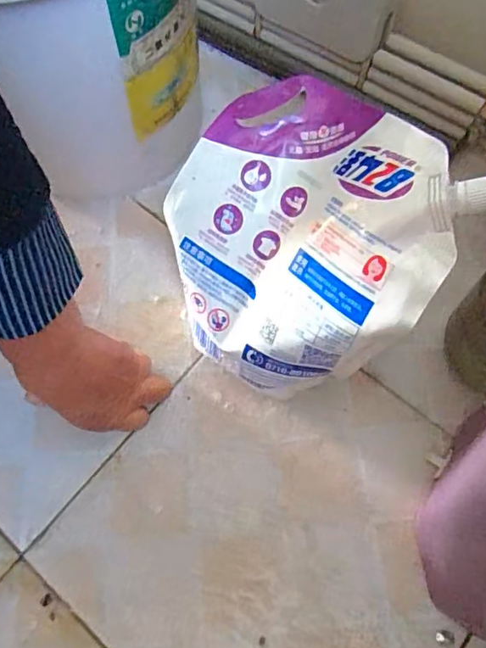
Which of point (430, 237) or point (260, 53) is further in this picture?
point (260, 53)

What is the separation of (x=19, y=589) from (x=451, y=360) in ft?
1.337

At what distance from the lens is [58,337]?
406 millimetres

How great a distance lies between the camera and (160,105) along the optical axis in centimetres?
47.8

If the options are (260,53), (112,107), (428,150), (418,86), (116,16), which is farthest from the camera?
(260,53)

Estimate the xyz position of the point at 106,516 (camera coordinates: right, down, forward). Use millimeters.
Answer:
(-112, 157, 452)

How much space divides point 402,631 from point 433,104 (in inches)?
18.02

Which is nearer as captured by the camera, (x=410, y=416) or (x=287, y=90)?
(x=287, y=90)

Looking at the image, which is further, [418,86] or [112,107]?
[418,86]

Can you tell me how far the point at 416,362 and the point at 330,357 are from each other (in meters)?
0.141

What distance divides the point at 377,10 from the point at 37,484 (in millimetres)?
522

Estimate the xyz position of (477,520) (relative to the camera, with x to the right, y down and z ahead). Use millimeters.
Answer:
(162, 135, 381)

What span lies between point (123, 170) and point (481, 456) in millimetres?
397

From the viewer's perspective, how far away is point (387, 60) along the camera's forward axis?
518mm

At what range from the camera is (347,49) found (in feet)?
1.754

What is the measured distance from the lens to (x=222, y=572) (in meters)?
0.435

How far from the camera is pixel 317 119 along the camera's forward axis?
395 mm

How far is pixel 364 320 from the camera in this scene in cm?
35.9

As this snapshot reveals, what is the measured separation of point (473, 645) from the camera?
1.353 ft

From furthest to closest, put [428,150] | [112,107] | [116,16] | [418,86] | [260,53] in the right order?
[260,53] → [418,86] → [112,107] → [116,16] → [428,150]

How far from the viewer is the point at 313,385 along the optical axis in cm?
48.8

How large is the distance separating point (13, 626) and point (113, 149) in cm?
40.1

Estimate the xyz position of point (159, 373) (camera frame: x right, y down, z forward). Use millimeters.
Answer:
(-75, 44, 493)
